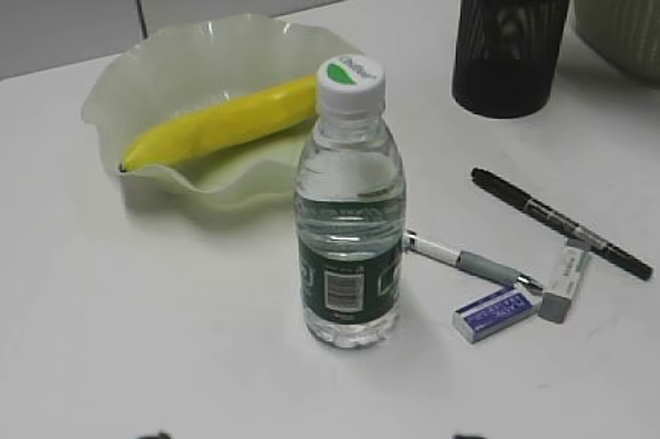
- How broad is the bottle in millimetres? Format: JSON
- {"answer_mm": 55}
- the depth at the bottle in millimetres? Format: JSON
- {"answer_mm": 362}
- I want to know how far the pen holder at (512, 3) is from the eraser at (485, 316). In millimetres, please. Format: JSON
- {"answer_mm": 233}
- Please tell me the depth of the grey pen as seen from the camera. In millimetres, please. Format: JSON
- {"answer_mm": 480}
